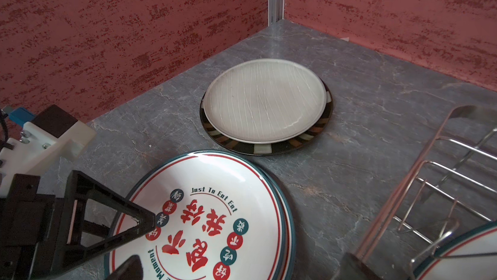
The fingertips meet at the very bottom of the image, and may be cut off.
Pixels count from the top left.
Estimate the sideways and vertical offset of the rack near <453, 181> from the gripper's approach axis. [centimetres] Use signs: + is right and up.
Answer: 27.3, -5.7
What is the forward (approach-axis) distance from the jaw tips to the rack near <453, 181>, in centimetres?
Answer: 14.5
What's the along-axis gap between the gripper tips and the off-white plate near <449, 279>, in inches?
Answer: 1.7
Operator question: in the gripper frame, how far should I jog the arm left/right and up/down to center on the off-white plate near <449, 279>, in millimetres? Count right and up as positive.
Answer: 182, -80
